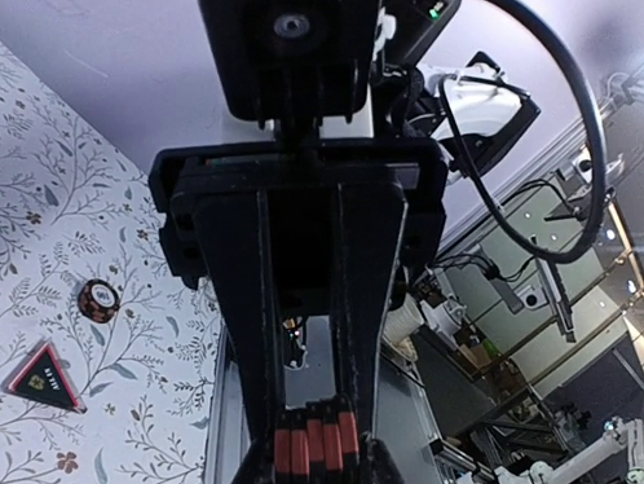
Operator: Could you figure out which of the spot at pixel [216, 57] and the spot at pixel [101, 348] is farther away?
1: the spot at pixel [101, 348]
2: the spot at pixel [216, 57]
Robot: 1
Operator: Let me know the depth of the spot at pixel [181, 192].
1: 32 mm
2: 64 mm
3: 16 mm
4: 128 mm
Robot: 4
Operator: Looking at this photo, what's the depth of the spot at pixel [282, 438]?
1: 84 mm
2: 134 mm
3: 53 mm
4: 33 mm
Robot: 1
